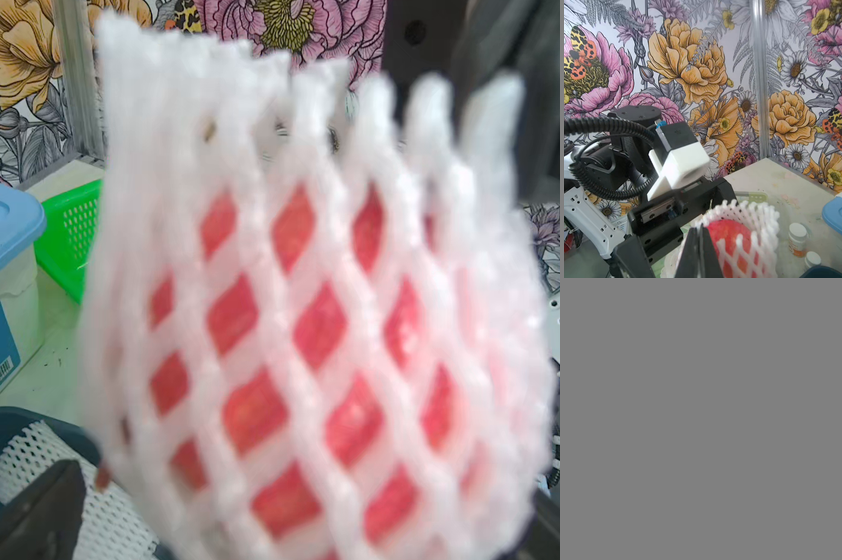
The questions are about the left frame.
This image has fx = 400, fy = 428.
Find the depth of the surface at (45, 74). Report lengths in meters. about 0.697 m
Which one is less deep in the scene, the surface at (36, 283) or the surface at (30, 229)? the surface at (30, 229)
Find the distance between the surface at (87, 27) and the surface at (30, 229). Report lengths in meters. about 0.504 m
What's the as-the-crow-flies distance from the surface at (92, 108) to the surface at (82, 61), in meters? about 0.083 m
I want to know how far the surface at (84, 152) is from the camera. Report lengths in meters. about 0.837 m
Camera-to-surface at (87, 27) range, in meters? about 0.693 m
